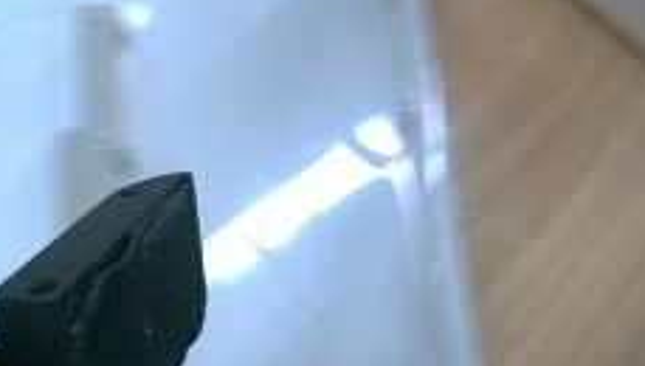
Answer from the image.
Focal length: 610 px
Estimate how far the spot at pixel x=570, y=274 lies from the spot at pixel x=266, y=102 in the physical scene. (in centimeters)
10
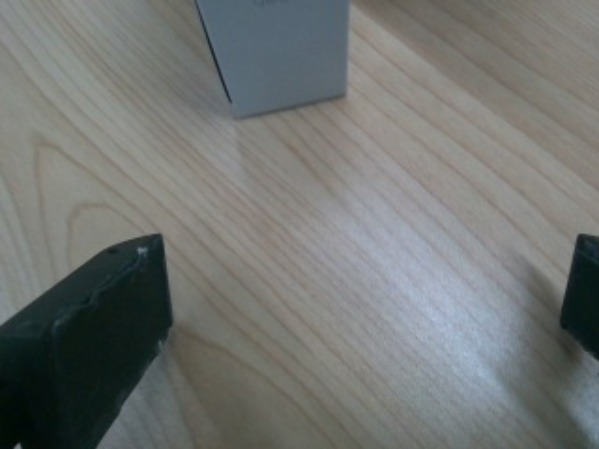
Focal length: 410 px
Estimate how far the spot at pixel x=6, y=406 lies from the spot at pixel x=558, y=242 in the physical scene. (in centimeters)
12
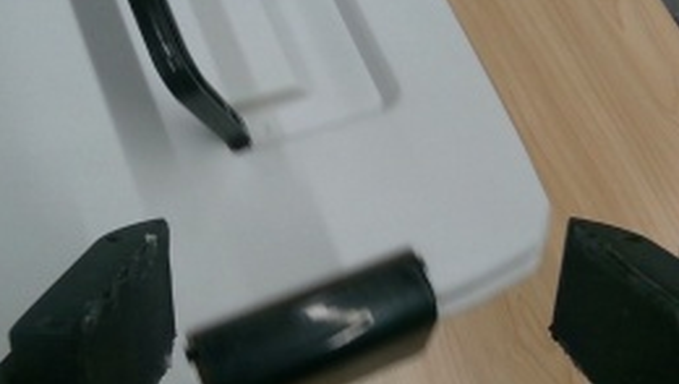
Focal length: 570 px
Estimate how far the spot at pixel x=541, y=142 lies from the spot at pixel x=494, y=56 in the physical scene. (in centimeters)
7
